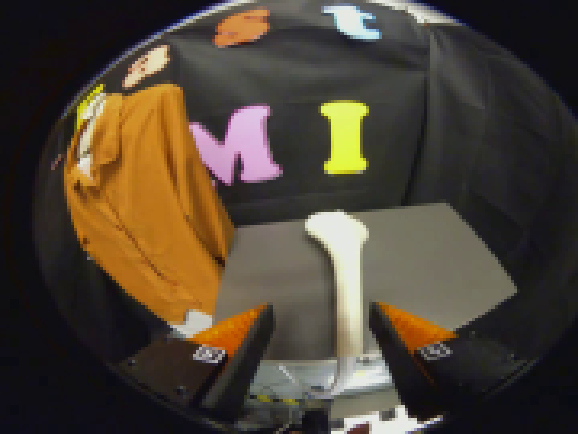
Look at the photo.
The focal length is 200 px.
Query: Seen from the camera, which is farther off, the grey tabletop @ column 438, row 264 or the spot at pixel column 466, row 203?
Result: The spot at pixel column 466, row 203
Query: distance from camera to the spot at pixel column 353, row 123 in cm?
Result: About 65.0 cm
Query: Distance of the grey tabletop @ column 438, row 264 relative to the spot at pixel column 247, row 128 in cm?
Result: About 72.8 cm
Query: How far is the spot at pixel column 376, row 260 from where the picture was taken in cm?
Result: About 31.1 cm
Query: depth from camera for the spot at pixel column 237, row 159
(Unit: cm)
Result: About 71.4 cm
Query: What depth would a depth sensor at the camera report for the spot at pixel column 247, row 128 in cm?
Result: About 63.8 cm
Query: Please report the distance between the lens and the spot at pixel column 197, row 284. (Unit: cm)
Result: About 37.8 cm
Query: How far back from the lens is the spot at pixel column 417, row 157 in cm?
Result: About 76.4 cm
